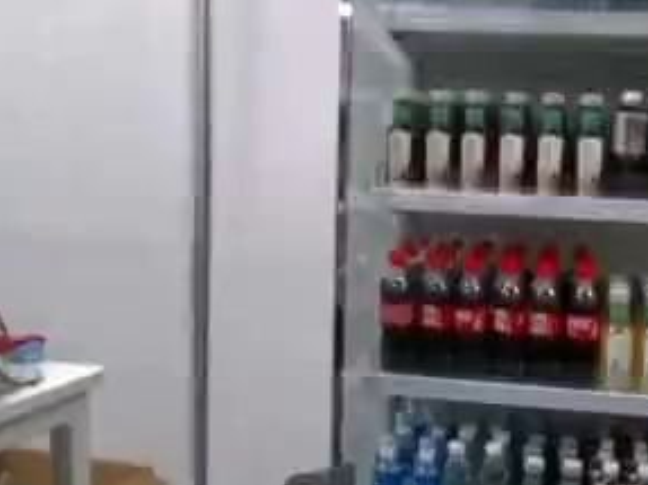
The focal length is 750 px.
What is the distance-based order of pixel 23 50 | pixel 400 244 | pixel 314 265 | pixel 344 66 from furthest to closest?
pixel 23 50 > pixel 314 265 > pixel 400 244 > pixel 344 66

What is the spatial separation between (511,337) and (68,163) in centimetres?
154.7

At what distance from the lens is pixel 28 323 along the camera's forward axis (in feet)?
8.069

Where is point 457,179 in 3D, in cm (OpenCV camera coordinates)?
(26.3, -12.3, 145.2)

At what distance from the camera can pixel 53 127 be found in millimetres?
2411

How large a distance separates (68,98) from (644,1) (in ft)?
5.529

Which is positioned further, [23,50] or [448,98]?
[23,50]

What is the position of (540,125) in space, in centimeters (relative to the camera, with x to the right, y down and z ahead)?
(41.3, -22.5, 139.1)

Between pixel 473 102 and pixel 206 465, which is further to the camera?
pixel 206 465

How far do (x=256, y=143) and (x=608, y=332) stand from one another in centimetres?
121.6

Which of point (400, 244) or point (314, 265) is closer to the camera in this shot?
point (400, 244)

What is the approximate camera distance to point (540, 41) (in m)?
1.436

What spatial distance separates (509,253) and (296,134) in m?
0.853

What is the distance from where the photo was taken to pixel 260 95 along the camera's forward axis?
7.201 feet

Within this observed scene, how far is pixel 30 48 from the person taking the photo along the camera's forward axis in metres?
2.427

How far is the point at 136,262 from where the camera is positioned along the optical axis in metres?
2.335

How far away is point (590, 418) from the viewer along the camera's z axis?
151.5cm

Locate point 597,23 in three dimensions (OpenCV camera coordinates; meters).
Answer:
(0.495, -0.400, 1.315)

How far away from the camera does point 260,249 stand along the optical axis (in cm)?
220.6

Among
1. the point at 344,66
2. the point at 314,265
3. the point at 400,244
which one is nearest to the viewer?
the point at 344,66

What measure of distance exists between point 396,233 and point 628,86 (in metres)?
0.619

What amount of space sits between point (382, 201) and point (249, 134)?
847mm

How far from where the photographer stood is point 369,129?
57.54 inches
